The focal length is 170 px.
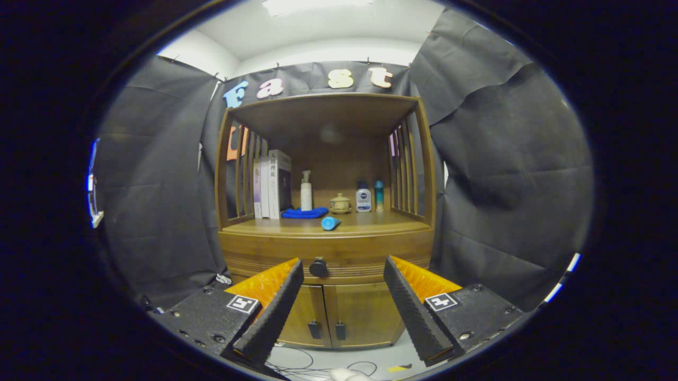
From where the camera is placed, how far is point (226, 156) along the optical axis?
379 mm

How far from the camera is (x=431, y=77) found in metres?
0.753

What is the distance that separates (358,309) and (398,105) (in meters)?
0.645

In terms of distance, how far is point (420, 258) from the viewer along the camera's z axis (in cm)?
34.7

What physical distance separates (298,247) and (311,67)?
1573 millimetres

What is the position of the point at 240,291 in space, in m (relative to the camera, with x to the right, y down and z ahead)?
(-0.064, 0.071, 0.072)

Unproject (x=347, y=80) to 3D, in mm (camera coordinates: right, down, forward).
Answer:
(30, -1006, 1041)

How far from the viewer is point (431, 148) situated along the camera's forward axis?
1.170ft

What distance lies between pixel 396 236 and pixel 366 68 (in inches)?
58.07

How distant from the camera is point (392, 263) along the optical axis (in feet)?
0.409

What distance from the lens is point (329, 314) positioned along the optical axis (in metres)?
0.341

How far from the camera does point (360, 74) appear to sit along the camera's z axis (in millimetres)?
1040

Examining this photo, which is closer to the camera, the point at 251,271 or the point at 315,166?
the point at 251,271

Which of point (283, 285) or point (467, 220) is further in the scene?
point (467, 220)

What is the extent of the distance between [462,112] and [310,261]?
1003mm

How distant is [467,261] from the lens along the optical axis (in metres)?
0.628

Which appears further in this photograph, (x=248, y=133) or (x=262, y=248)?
(x=248, y=133)

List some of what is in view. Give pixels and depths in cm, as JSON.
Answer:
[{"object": "little tan lidded ceramic pot", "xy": [339, 202], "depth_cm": 63.5}, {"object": "small light-blue cylinder", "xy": [330, 223], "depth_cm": 38.5}, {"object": "white pump bottle", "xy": [306, 191], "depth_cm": 66.8}, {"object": "folded blue cloth", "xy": [304, 214], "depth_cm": 56.4}, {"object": "white-and-blue bottle", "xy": [363, 196], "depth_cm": 67.1}, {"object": "shallow wooden drawer", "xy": [365, 254], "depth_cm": 34.8}]
